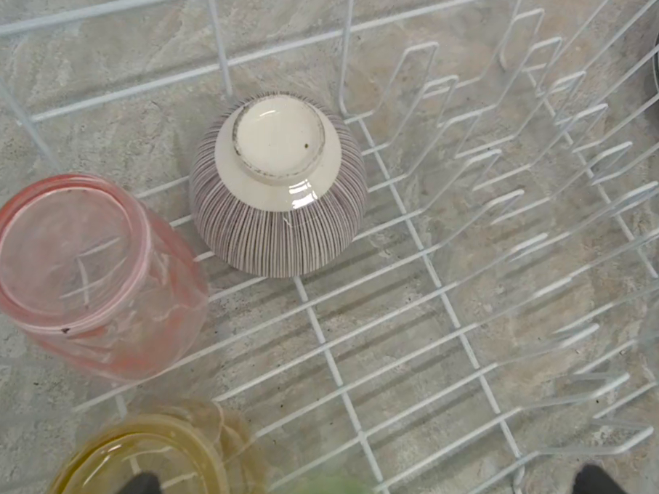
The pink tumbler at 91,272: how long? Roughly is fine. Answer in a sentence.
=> The real-world length of the pink tumbler at 91,272 comes to approximately 106 mm.
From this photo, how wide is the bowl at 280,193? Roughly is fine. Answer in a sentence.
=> The physical width of the bowl at 280,193 comes out to 99 mm.
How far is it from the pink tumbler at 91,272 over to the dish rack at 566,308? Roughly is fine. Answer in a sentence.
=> distance from the pink tumbler at 91,272 to the dish rack at 566,308 is roughly 295 mm
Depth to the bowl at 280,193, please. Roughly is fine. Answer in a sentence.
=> Measured from the camera, the bowl at 280,193 is 262 mm away.
